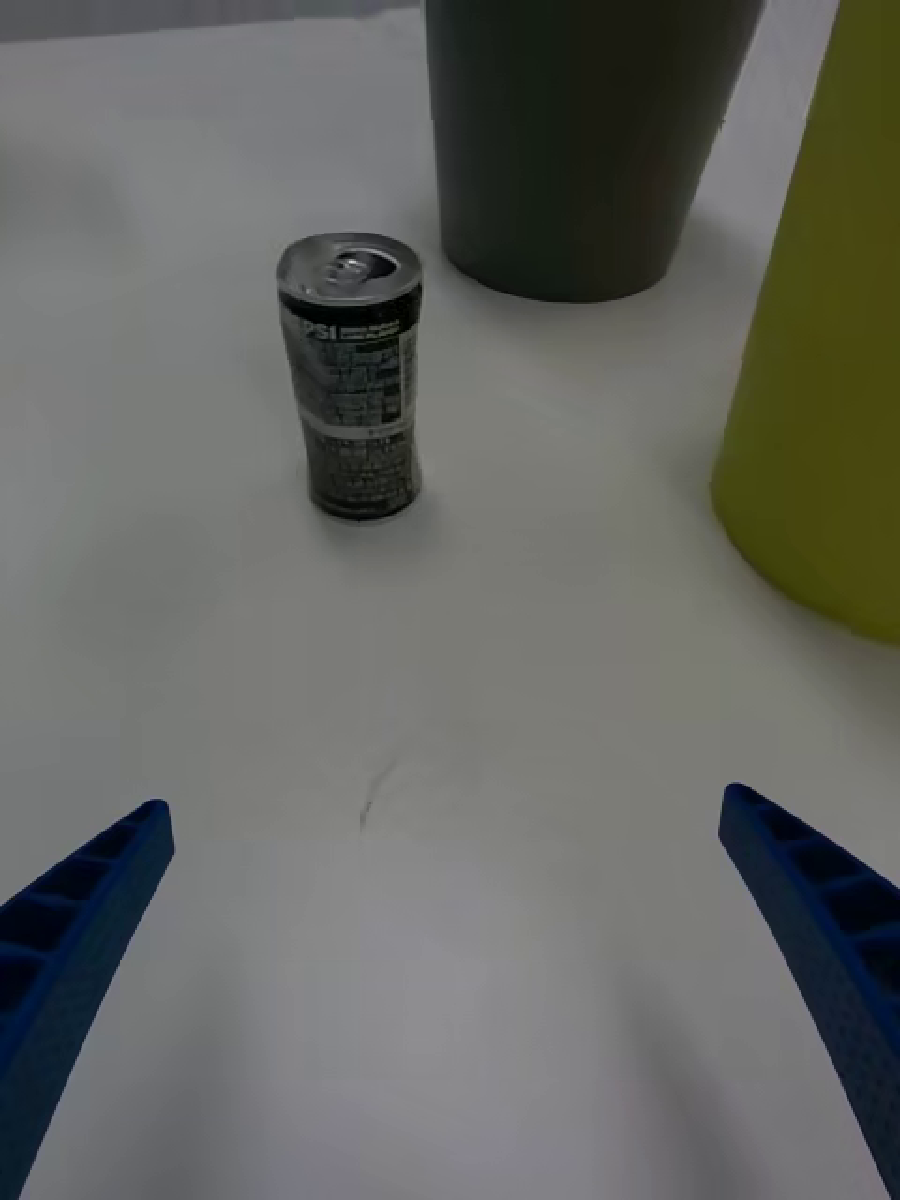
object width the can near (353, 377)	1.8 in
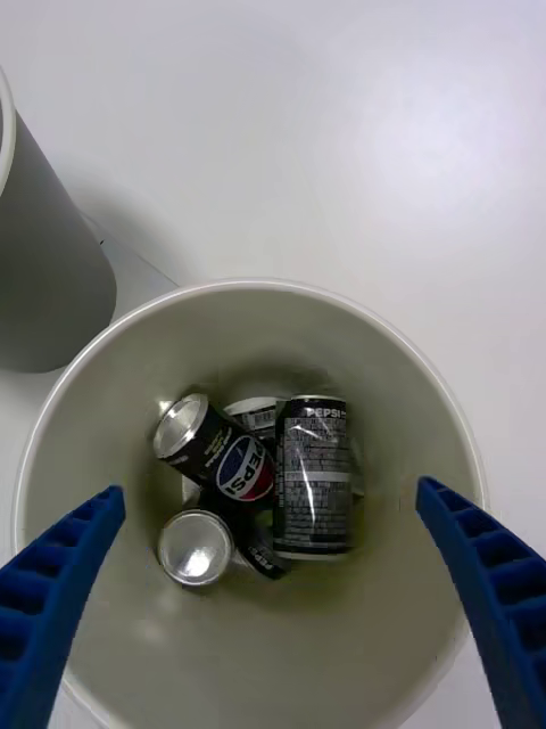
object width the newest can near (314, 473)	2.0 in
